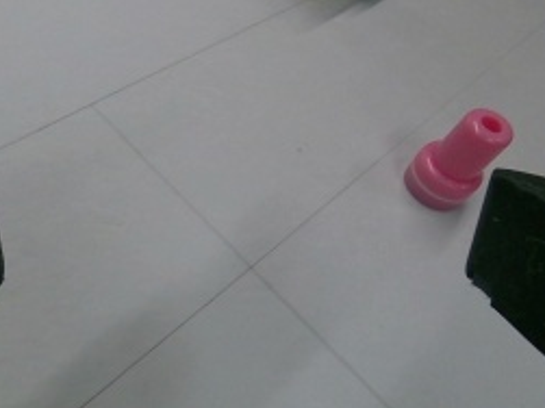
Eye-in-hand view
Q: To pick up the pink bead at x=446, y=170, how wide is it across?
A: 2.0 centimetres
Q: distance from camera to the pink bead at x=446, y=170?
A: 17.6 centimetres
